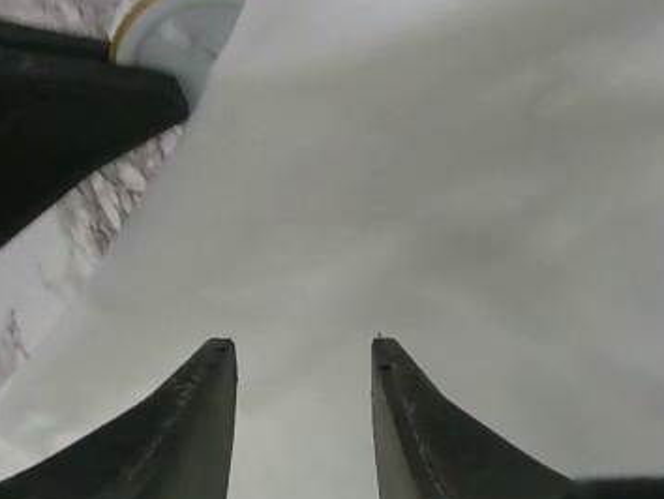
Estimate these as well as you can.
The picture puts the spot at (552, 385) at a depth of twenty-one centimetres.
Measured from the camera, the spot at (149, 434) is nine centimetres away.
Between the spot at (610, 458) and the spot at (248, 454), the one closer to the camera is the spot at (610, 458).
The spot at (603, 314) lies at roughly twenty centimetres from the camera.
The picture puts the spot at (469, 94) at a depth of twenty-three centimetres.
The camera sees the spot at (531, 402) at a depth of twenty-one centimetres.
